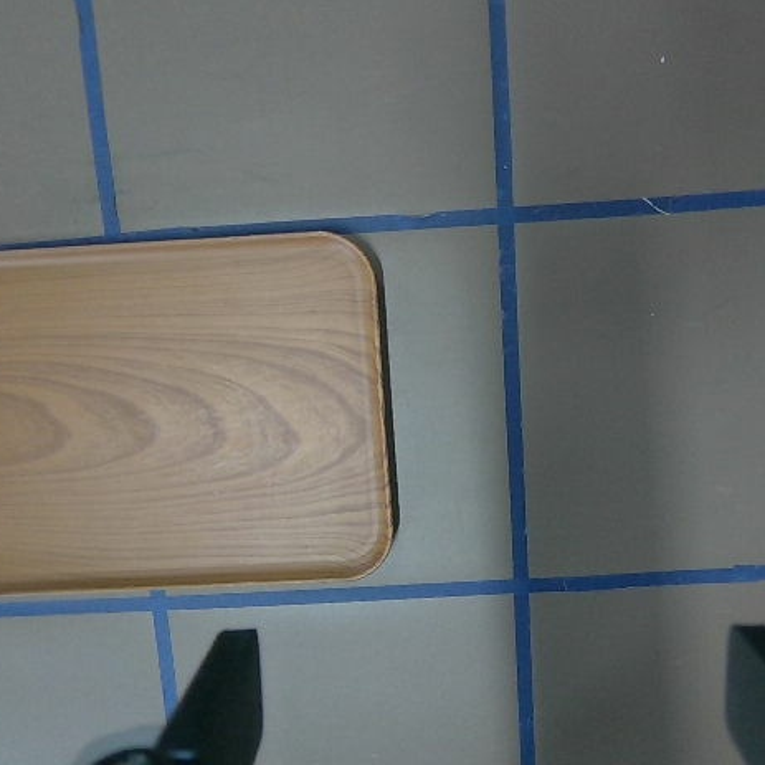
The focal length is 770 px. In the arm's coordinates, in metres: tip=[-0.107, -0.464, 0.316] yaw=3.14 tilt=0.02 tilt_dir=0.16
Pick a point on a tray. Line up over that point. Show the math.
Tray: at (151, 413)
Going straight down, the gripper lands at: (462, 401)
Error right in the image ~ -0.200 m
Error up in the image ~ -0.004 m
Image right, in the arm's axes = (cos(yaw), sin(yaw)) = (cos(3.14), sin(3.14)) = (-1.000, 0.002)
Image up, in the arm's axes = (-sin(yaw), cos(yaw)) = (-0.002, -1.000)
Move = error right * image right + error up * image up = -0.200 * (-1.000, 0.002) + (-0.004) * (-0.002, -1.000) = (0.200, 0.004) m
Target = tip + move = (-0.107, -0.464) + (0.200, 0.004) = (0.093, -0.460) m
Distance to move = sqrt(0.200**2 + 0.004**2) = 0.200 m
Lined up before moving (within 0.02 m)? 0.200 >= 0.02, so no
